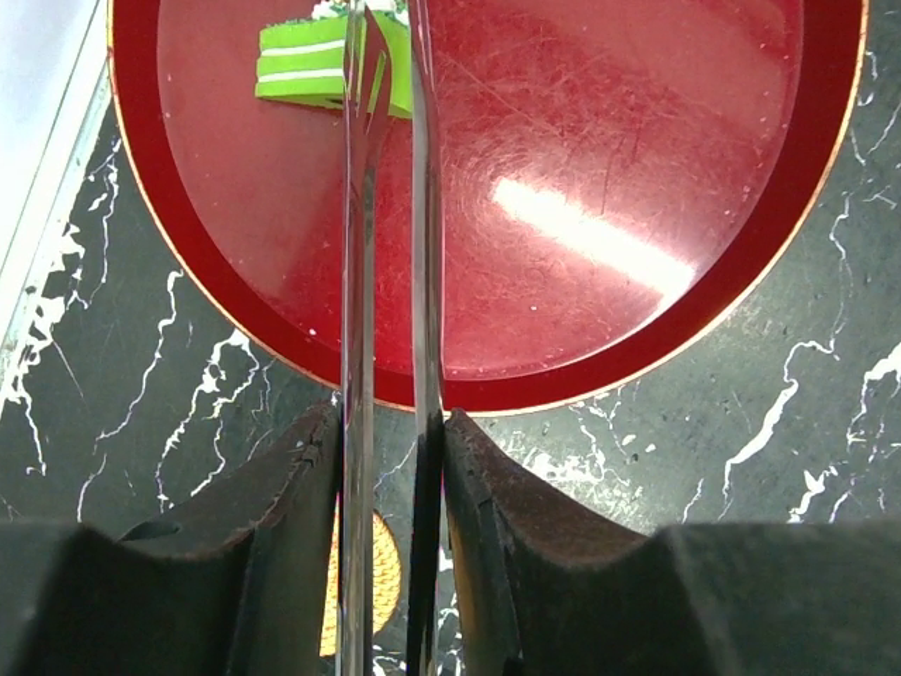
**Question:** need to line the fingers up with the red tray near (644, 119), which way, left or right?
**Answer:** right

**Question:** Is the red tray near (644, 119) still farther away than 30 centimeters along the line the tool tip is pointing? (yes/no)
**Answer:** No

